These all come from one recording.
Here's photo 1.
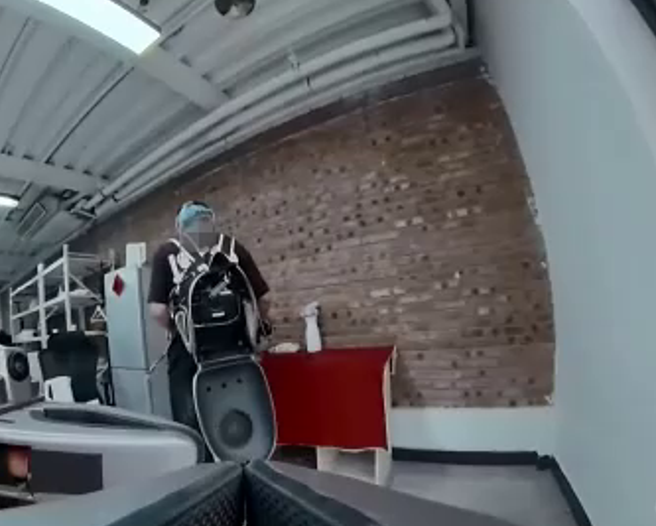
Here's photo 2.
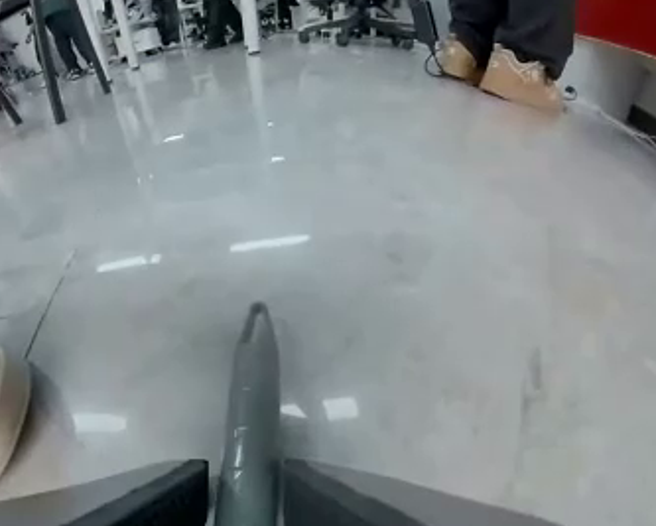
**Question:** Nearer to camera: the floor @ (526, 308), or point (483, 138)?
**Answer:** floor @ (526, 308)

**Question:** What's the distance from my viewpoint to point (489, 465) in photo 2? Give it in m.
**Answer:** 0.11

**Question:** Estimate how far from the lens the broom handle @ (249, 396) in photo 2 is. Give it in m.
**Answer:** 0.10

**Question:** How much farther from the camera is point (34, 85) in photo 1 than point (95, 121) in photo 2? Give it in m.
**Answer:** 0.91

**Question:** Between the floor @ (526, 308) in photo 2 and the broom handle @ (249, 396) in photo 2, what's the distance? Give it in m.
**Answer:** 0.17

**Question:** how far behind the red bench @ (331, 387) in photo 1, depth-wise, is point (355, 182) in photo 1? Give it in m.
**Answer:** 0.73

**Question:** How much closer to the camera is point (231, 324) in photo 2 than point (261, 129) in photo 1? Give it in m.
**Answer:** 2.20

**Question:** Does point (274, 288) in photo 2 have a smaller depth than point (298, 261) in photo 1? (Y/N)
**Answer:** Y

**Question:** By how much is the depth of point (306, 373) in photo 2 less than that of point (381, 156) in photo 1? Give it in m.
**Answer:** 1.90

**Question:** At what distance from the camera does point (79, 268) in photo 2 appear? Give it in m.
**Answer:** 0.17

